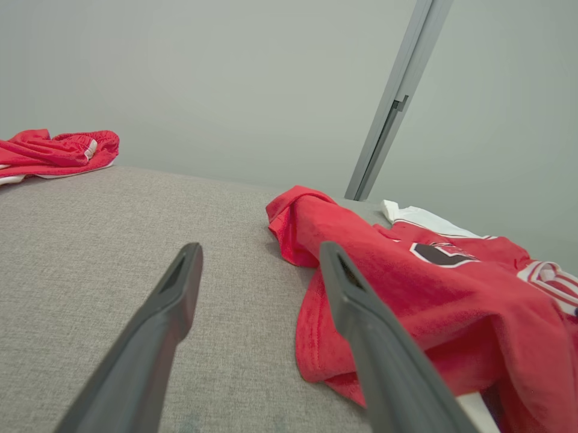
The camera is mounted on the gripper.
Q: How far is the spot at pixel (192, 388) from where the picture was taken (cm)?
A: 15.9
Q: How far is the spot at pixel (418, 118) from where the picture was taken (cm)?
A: 70.3
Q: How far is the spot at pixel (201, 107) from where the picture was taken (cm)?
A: 63.1
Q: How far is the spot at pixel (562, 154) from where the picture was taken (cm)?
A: 77.1
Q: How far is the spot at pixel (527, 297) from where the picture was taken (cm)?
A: 15.2
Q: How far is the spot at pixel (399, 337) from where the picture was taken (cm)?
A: 6.7
